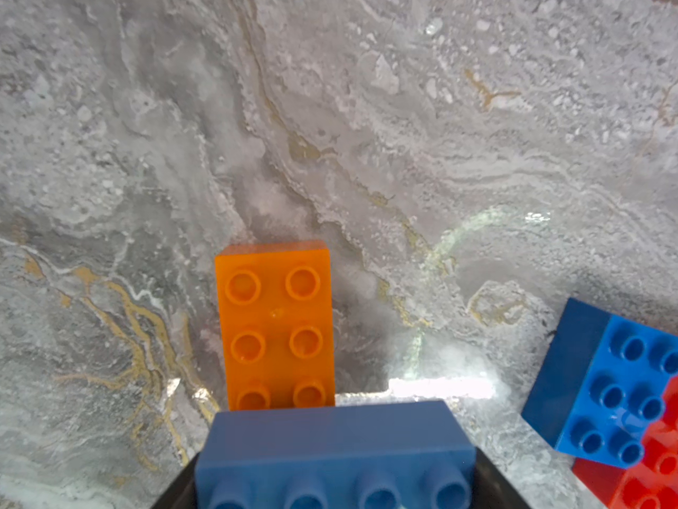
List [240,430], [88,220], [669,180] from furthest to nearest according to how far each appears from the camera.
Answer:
[669,180] → [88,220] → [240,430]

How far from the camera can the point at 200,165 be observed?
111 mm

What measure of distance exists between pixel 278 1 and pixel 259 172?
47 millimetres

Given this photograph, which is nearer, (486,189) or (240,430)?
(240,430)

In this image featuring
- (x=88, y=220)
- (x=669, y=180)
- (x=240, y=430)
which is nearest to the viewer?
(x=240, y=430)

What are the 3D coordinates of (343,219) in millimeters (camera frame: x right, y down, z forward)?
(1, -11, 118)

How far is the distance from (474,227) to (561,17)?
0.224 feet

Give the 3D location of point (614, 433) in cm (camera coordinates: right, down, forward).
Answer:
(9.5, 5.8, 12.1)

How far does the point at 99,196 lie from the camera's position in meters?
0.11

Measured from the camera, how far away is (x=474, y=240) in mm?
125

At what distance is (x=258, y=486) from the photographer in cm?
7.8

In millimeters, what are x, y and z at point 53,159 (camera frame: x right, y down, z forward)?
(-85, -26, 106)

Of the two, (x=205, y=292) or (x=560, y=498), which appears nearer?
(x=205, y=292)

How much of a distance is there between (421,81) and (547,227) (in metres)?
0.07

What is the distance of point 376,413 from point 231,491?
0.04 meters

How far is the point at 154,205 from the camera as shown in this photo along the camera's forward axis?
0.11 m

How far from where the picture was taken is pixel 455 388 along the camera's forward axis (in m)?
0.13

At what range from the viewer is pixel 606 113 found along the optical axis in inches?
4.85

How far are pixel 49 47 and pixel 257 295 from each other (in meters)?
0.09

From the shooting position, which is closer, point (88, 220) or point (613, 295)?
point (88, 220)

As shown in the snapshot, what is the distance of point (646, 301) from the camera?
0.14 metres

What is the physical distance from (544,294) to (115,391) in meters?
0.15

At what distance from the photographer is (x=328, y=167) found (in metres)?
0.12
